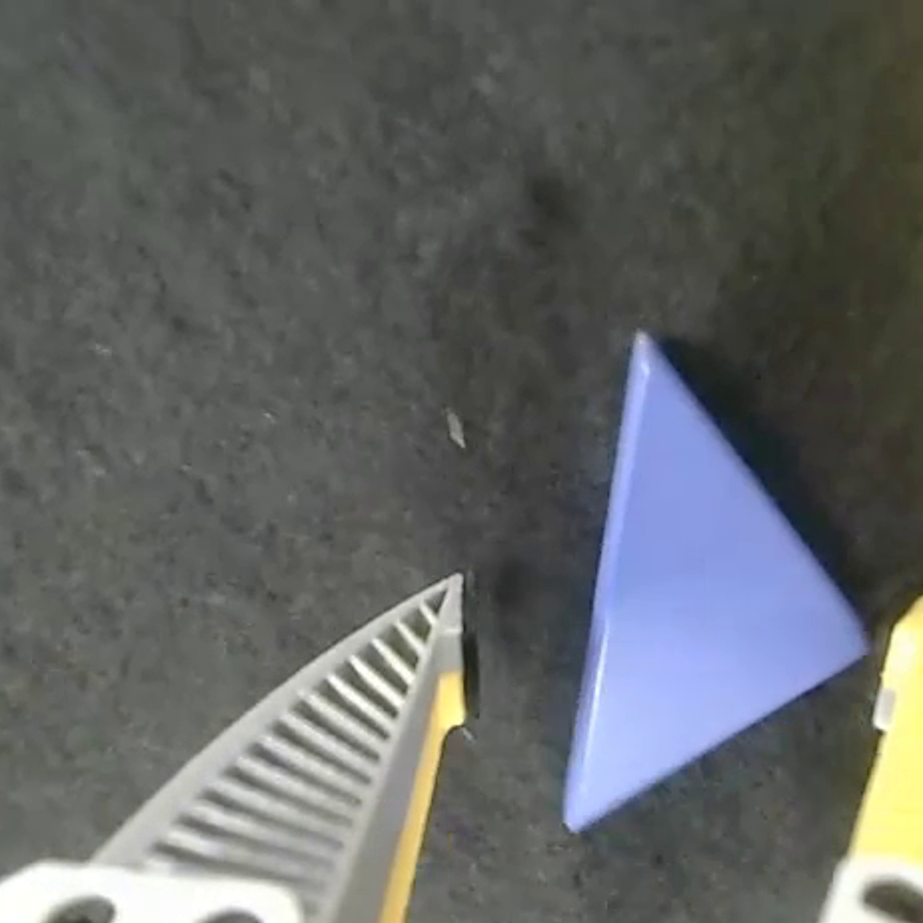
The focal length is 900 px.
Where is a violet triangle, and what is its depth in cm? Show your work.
Pixel: (706, 602)
Edges: (596, 580), (865, 620)
Size in pixels = sqrt((865 - 596)^2 + (620 - 580)^2) = 272 px
Real size: about 3.7 cm
Depth = focal length * real size / size in pixels = 900 * 3.7 / 272 = 12.2 cm
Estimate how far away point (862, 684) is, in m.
0.125
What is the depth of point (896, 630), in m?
0.120
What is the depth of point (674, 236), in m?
0.115
